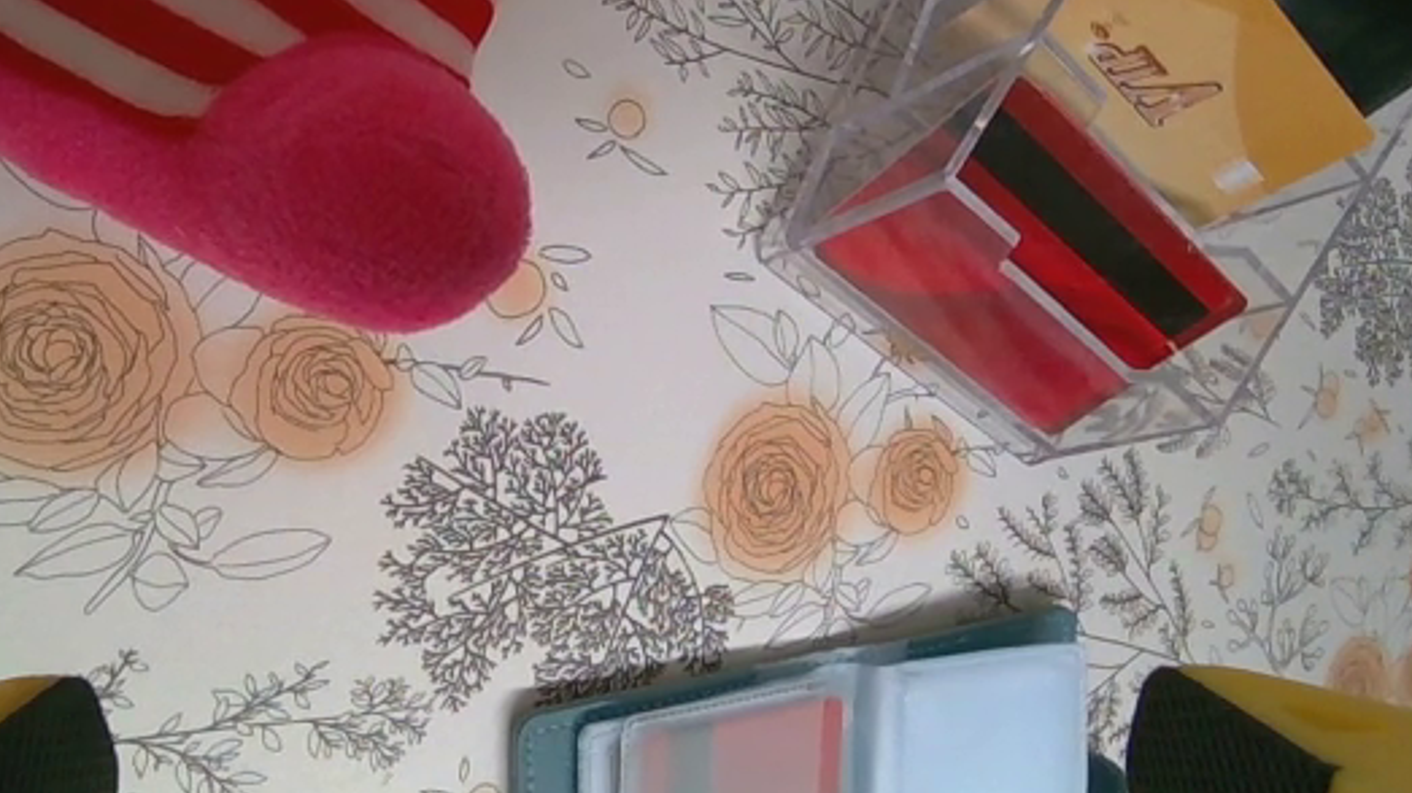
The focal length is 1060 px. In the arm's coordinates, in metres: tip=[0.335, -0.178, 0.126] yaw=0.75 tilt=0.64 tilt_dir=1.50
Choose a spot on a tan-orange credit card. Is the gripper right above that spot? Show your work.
Tan-orange credit card: at (1197, 52)
Spot straight below the gripper: (321, 513)
Error right in the image ~ 0.170 m
Error up in the image ~ 0.089 m
Image right, in the arm's axes = (cos(yaw), sin(yaw)) = (cos(0.75), sin(0.75)) = (0.732, 0.682)
Image up, in the arm's axes = (-sin(yaw), cos(yaw)) = (-0.682, 0.732)
Move = error right * image right + error up * image up = 0.170 * (0.732, 0.682) + 0.089 * (-0.682, 0.732) = (0.064, 0.181) m
New position = tip + move = (0.335, -0.178) + (0.064, 0.181) = (0.399, 0.003) m
Length of the move = sqrt(0.064**2 + 0.181**2) = 0.192 m
Lined up (within 0.02 m)? 0.192 >= 0.02, so no
